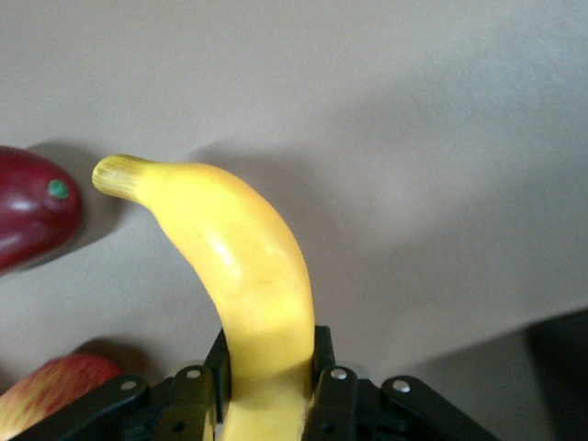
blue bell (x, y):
no blue bell in this image
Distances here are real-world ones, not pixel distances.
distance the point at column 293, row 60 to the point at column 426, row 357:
175 mm
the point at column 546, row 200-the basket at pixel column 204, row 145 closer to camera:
no basket in view
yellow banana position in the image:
column 241, row 266
